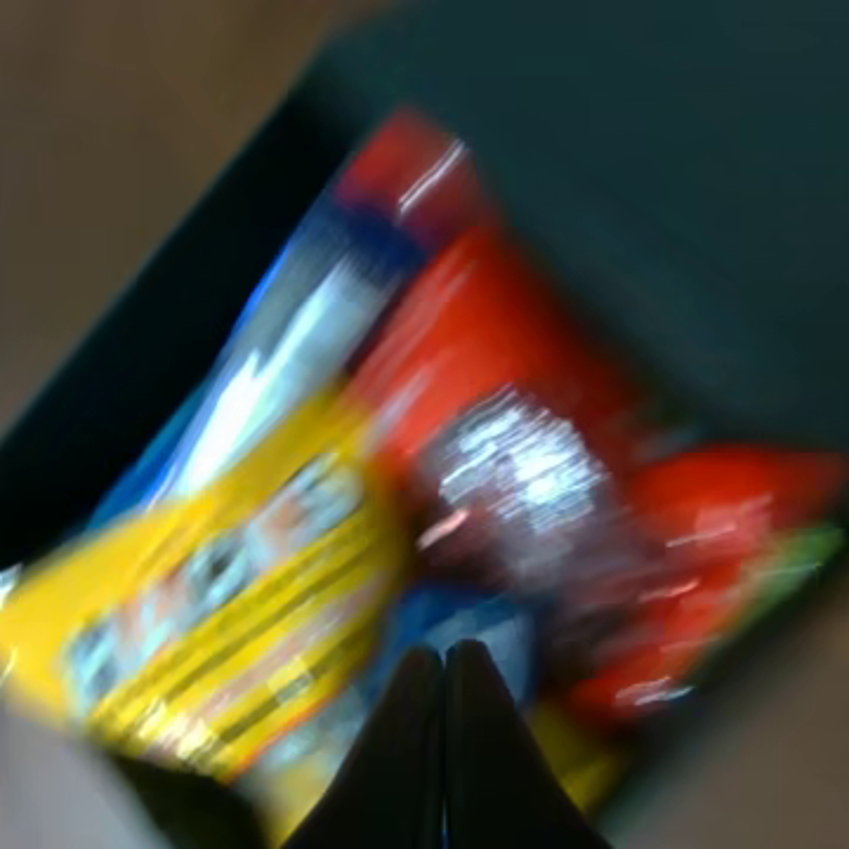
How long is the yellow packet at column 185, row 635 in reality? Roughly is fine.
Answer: Lengthwise, the yellow packet at column 185, row 635 comes in at around 10 centimetres.
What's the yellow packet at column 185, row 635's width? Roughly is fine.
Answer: To fit around the yellow packet at column 185, row 635, the fingers should spread 7 centimetres.
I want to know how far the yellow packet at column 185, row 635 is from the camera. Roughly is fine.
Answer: The camera sees the yellow packet at column 185, row 635 at a depth of 19 centimetres.
